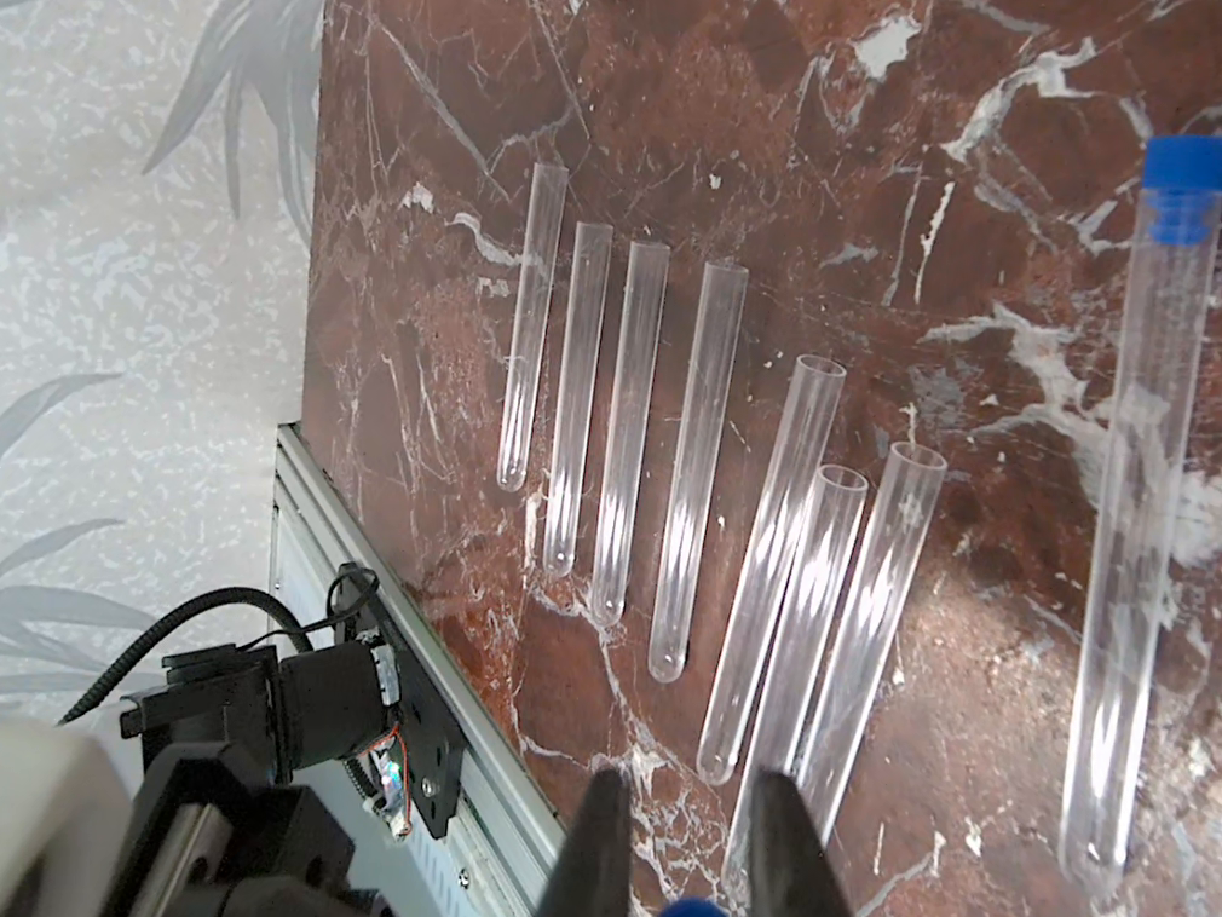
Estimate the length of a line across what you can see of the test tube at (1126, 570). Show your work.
Actual size ≈ 16.3 cm
Edge pixels: (1081, 882), (1190, 137)
Size in pixels = √((1190 - 1081)² + (882 - 137)²) = 753 px
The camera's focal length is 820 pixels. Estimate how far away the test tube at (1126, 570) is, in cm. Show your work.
Depth = focal length · actual size / size in pixels = 820 · 16.3 / 753 = 17.8 cm
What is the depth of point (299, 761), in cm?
48.2
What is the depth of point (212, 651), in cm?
46.1
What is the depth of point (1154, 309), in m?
0.180
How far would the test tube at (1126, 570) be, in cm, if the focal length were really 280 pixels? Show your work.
Depth = focal length · actual size / size in pixels = 280 · 16.3 / 753 = 6.1 cm
